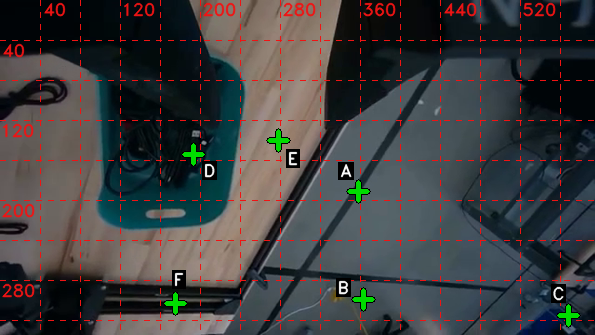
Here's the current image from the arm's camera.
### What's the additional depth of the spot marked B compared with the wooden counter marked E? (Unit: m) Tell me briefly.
Roughly 2.27 metres farther from the camera.

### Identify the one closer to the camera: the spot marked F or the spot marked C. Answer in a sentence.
The spot marked F is nearer.

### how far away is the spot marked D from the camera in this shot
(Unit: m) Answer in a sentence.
It's about 0.54 metres away.

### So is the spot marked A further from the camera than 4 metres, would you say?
No.

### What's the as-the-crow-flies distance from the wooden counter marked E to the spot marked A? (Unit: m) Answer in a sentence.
My estimate is 1.57 metres.

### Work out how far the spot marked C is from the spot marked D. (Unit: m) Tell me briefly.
Close to 5.13 metres.

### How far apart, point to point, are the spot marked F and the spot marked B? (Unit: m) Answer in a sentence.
My estimate is 2.54 metres.

